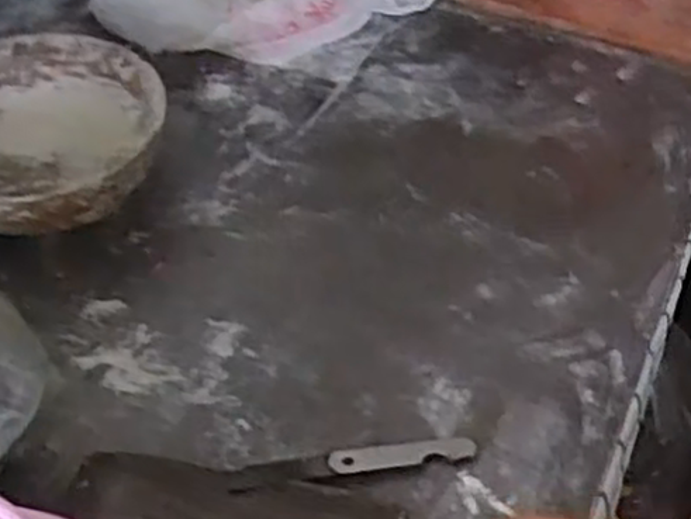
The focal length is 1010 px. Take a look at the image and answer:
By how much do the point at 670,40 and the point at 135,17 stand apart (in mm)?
496

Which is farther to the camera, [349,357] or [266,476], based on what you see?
[349,357]

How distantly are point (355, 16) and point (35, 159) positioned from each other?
0.323 meters

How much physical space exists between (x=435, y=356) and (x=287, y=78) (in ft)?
1.092

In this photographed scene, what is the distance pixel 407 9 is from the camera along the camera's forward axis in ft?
3.127

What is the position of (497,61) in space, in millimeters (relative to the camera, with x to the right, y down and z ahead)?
(140, -183, 922)

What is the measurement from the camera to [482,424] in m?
0.624

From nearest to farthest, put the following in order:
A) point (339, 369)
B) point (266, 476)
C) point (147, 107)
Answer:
point (266, 476) < point (339, 369) < point (147, 107)

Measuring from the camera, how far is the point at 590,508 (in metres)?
0.588

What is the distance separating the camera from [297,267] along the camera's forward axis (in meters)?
0.724

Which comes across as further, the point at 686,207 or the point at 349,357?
the point at 686,207

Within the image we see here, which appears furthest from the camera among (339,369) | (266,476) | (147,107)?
(147,107)

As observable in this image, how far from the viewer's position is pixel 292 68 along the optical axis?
901mm

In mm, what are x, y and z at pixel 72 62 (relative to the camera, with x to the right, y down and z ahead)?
(-214, -155, 810)

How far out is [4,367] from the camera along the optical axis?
0.590 m

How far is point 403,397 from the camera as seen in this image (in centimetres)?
64.3

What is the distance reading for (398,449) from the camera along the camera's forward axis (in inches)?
24.01

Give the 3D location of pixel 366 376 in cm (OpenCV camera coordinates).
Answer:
(1.4, 7.6, 65.7)

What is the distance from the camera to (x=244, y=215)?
29.98 inches

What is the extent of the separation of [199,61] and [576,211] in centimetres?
35.5

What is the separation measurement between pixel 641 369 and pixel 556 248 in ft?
0.401

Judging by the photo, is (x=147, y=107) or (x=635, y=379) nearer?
(x=635, y=379)

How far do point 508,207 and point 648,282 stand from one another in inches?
4.78
